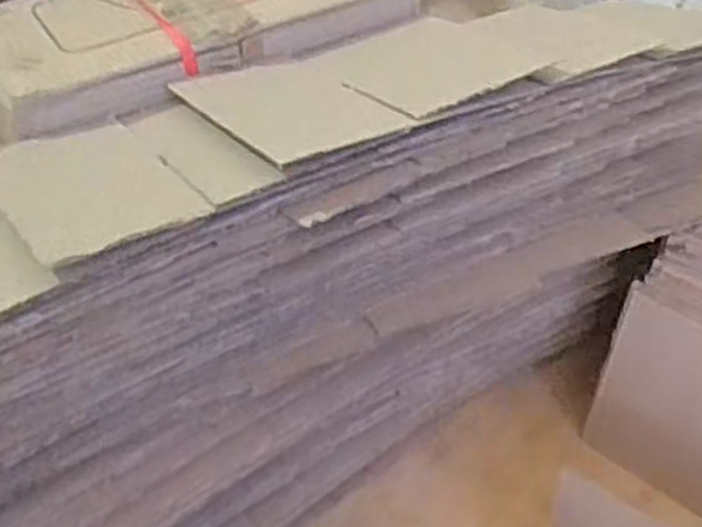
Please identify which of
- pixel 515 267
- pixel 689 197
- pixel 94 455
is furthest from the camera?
pixel 689 197

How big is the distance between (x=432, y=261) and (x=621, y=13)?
0.214 metres

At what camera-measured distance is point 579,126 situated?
514mm

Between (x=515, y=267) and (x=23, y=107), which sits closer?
(x=23, y=107)

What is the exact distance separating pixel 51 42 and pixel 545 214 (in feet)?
1.043

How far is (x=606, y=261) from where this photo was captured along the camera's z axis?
0.617m

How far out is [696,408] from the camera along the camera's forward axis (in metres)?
0.544

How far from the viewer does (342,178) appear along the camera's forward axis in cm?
42.9

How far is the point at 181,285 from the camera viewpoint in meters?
0.410

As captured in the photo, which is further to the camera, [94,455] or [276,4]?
[276,4]

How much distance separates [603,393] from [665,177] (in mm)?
154

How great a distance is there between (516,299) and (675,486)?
0.158 meters

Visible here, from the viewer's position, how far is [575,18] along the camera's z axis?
55.7 cm

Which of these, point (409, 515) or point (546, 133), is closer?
point (546, 133)

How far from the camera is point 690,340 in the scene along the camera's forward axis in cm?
53.3

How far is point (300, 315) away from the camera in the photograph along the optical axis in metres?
0.472

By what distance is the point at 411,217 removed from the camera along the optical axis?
46.5 centimetres

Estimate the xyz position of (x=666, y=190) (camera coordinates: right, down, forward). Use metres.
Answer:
(0.220, -0.051, 0.602)

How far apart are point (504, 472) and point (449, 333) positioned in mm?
117

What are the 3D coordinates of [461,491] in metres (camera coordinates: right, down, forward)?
(0.075, 0.155, 0.592)

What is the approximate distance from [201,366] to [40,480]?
3.78 inches

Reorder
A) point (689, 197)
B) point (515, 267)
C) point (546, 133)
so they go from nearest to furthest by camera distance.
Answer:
point (546, 133) → point (515, 267) → point (689, 197)

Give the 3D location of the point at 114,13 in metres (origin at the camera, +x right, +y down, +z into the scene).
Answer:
(-0.145, -0.153, 0.521)
